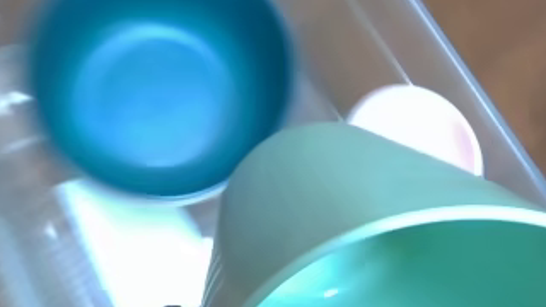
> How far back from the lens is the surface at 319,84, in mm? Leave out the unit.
459
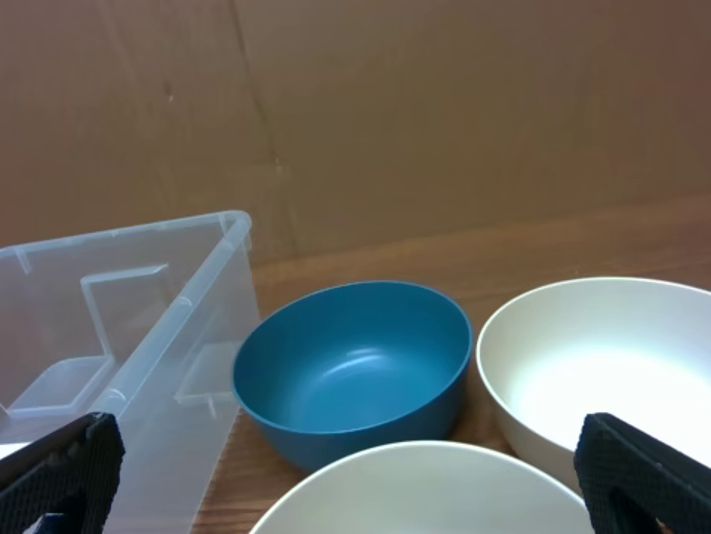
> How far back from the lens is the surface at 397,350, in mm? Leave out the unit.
399
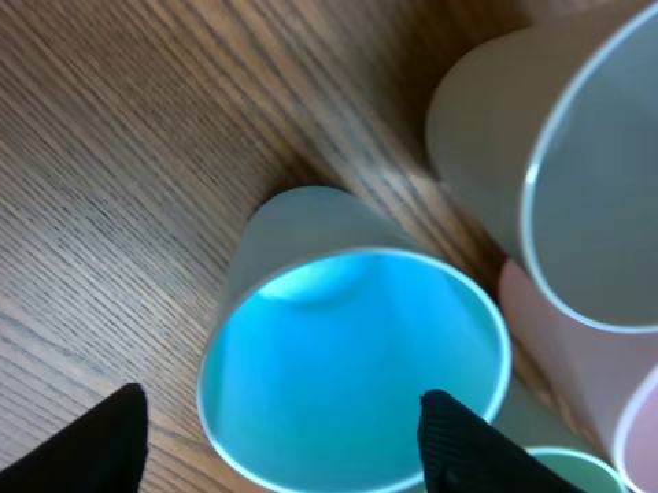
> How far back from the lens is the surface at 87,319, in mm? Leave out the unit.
180
